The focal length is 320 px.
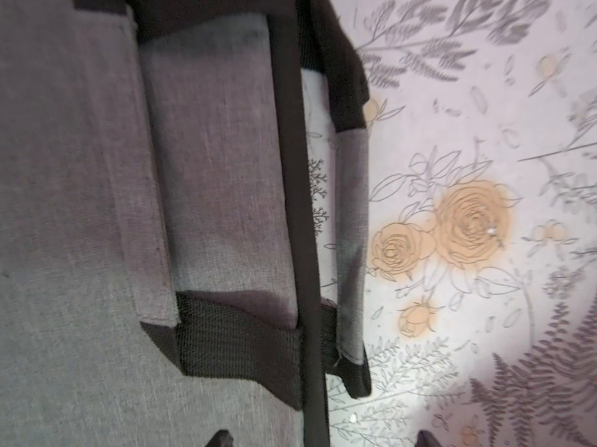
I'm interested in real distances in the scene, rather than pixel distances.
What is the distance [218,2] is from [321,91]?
0.059 m

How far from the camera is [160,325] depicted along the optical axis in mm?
134

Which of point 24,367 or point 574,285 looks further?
point 574,285

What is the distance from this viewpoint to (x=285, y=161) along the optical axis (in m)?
0.129

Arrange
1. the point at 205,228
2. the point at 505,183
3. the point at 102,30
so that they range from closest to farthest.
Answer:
the point at 102,30, the point at 205,228, the point at 505,183

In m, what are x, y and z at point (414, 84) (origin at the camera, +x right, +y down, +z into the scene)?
(0.055, -0.060, 0.151)

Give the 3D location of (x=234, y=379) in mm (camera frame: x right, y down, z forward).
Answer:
(-28, 67, 145)

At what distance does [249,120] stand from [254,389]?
109mm

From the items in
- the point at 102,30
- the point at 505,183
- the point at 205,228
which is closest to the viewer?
the point at 102,30

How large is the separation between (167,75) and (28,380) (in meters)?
0.125

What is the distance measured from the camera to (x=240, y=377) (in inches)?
5.65

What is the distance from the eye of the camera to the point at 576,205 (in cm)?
15.3

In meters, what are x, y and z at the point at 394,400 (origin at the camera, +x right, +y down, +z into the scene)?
(0.056, 0.096, 0.174)

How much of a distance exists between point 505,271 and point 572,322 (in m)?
0.050

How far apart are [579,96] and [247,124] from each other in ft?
0.510

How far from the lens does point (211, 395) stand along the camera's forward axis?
145 millimetres

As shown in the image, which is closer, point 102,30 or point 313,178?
point 102,30

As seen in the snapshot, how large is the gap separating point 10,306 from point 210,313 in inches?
2.87

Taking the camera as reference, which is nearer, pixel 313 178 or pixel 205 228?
pixel 205 228

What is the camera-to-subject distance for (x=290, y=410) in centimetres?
14.6

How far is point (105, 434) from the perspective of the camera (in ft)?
0.469

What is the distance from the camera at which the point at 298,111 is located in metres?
0.125

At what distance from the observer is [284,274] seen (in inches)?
5.39
